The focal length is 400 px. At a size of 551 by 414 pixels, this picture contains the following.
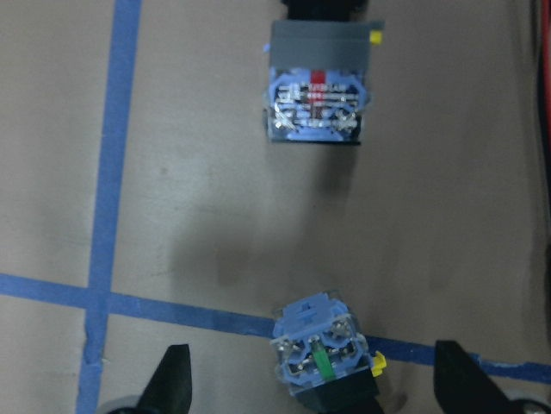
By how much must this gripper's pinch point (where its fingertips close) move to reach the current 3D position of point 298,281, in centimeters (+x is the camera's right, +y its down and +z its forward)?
(-0.3, -2.5, 1.8)

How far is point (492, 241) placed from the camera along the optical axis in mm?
177

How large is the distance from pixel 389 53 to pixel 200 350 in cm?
15.2

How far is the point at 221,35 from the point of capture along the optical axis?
156 mm

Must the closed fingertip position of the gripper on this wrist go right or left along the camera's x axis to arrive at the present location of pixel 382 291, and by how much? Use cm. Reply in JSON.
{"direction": "right", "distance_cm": 3.5}

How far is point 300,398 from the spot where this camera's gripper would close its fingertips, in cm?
1.9

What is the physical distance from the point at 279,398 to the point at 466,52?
0.570ft

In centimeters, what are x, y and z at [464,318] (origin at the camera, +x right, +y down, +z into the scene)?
(8.6, 5.1, 18.4)

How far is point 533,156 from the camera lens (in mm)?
169

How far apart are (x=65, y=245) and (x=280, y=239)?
0.305ft

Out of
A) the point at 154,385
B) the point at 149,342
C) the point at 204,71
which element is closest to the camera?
the point at 154,385

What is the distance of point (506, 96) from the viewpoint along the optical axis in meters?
0.163

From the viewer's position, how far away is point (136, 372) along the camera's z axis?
0.186 metres

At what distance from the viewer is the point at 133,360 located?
0.185 meters

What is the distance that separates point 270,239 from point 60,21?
0.119 meters

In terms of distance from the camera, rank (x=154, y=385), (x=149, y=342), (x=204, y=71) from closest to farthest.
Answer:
1. (x=154, y=385)
2. (x=204, y=71)
3. (x=149, y=342)

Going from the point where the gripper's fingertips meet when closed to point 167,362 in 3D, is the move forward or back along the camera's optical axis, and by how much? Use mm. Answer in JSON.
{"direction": "back", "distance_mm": 29}

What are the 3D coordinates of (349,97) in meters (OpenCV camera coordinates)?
(0.024, -0.037, 0.134)

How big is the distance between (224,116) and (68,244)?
87 millimetres

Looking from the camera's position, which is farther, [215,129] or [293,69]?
[215,129]

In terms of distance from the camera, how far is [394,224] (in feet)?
0.570

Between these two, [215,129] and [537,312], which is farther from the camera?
[537,312]

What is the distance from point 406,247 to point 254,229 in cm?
6.8

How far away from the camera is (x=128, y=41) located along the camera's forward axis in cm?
15.5

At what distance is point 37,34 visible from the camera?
0.504ft

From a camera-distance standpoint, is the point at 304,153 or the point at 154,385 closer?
the point at 154,385

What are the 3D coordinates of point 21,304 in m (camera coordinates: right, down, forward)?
(-0.114, 0.042, 0.177)
